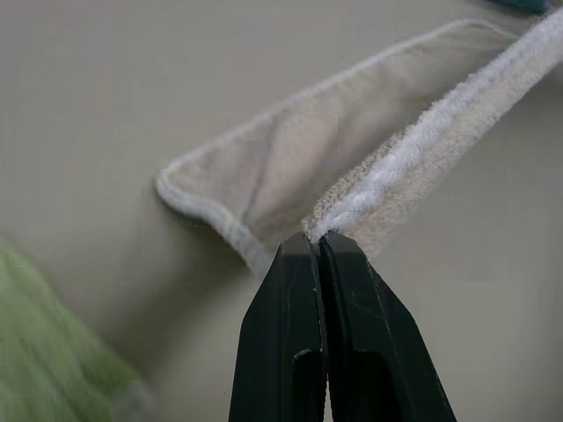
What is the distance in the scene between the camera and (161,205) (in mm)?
223

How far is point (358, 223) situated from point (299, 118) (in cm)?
19.0

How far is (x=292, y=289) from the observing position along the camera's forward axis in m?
0.070

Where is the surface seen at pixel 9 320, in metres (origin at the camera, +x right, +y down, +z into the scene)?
(-0.118, 0.046, 0.148)

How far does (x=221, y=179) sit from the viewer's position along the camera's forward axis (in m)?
0.238

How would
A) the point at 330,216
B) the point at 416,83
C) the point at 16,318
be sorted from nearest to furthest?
1. the point at 330,216
2. the point at 16,318
3. the point at 416,83

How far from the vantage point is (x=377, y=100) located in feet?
0.982

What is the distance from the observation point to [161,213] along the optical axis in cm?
21.9

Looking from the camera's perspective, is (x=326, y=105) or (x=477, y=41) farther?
(x=477, y=41)

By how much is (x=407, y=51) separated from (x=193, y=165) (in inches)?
10.11

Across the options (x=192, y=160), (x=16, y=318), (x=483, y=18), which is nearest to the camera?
(x=16, y=318)

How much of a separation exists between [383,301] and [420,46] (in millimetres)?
373

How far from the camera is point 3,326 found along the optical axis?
145mm

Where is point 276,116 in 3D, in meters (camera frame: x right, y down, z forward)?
(-0.004, -0.079, 0.279)

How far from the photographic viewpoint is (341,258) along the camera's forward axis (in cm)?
7.7

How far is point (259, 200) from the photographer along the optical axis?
9.04 inches

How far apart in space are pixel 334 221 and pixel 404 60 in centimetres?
30.5

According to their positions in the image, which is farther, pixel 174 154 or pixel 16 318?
pixel 174 154

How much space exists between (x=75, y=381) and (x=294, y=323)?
132 millimetres

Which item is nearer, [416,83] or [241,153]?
[241,153]

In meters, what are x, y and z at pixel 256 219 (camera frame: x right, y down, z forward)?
(-0.016, 0.003, 0.220)

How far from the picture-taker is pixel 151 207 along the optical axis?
22.1 centimetres

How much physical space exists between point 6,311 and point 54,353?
0.029 metres
